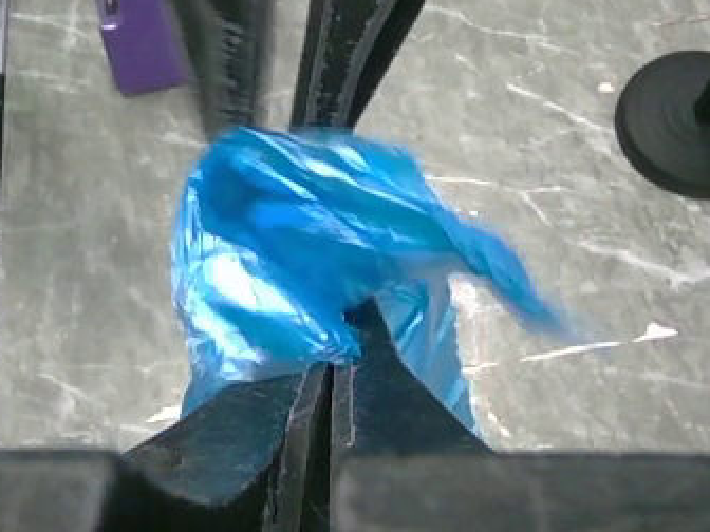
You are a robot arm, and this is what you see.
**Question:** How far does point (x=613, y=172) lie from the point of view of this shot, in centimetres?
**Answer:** 55 cm

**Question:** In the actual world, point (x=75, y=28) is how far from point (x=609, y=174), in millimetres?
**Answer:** 413 mm

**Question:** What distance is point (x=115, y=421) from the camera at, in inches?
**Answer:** 21 in

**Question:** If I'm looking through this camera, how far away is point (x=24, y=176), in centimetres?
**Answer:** 59 cm

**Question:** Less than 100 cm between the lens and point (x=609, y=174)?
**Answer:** Yes

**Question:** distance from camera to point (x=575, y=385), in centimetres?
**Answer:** 51 cm

